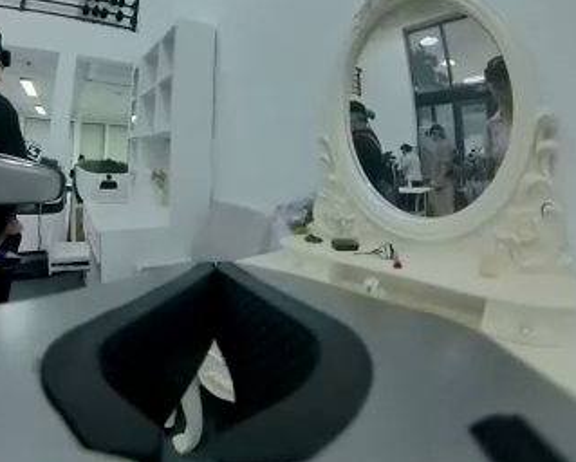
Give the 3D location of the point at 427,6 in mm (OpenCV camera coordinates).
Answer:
(411, -536, 552)

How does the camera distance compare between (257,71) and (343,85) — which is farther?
(257,71)

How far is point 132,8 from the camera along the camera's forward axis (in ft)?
8.220

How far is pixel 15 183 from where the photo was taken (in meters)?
0.107

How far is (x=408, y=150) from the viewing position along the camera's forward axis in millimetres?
716

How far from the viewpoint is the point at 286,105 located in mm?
976

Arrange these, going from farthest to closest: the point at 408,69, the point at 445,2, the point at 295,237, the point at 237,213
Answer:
the point at 237,213
the point at 295,237
the point at 408,69
the point at 445,2

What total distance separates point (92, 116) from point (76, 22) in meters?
1.633

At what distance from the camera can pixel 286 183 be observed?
103.7 centimetres

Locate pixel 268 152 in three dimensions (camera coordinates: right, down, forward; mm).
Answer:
(-74, -316, 1093)

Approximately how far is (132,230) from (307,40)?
1.150 meters

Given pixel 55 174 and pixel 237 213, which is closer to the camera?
pixel 55 174

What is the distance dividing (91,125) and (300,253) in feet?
14.650

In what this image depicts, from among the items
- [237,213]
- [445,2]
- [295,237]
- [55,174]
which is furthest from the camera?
[237,213]

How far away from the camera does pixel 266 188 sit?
3.707 ft

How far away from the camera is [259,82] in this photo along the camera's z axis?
1.067 m

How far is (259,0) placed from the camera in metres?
0.960

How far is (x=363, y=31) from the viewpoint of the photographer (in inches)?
26.18

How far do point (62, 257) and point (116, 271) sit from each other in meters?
0.719

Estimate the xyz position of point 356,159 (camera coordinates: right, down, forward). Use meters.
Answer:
(0.209, -0.202, 0.814)

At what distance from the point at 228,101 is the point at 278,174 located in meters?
0.541

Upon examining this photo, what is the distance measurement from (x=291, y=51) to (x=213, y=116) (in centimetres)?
65.9
